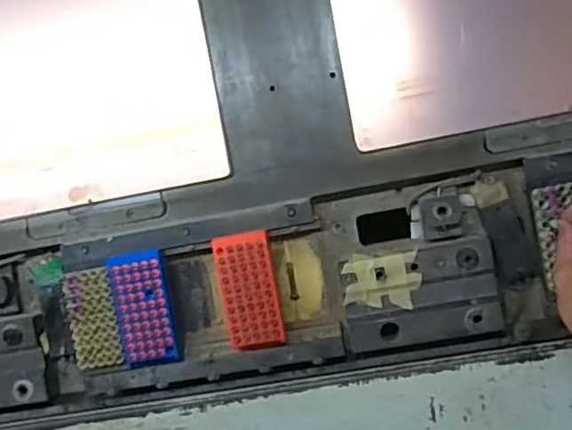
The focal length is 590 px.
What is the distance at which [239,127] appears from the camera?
23.51 inches

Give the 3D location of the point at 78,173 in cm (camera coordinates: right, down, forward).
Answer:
(-21.5, -4.3, 61.5)

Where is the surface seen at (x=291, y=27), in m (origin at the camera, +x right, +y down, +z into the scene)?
(0.006, -0.184, 0.584)

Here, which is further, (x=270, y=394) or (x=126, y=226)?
(x=126, y=226)

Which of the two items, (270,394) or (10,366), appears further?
(10,366)

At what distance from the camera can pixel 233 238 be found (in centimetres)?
58.6

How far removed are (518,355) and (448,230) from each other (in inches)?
5.16

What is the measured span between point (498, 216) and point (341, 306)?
178mm

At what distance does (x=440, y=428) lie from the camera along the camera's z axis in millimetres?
539

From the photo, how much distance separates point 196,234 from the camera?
1.985 feet

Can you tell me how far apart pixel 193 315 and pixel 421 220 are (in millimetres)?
261

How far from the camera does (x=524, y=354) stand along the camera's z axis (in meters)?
0.529

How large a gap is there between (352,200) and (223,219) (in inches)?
5.22

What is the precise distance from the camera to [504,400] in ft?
1.746

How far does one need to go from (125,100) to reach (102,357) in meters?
0.285

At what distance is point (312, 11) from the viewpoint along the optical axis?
0.579 metres

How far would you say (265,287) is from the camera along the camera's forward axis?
0.583m

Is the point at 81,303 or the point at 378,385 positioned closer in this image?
the point at 378,385

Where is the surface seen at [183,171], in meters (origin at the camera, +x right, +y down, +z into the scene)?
(-0.105, -0.045, 0.609)

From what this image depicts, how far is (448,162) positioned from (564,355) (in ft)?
0.663

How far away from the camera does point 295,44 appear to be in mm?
586
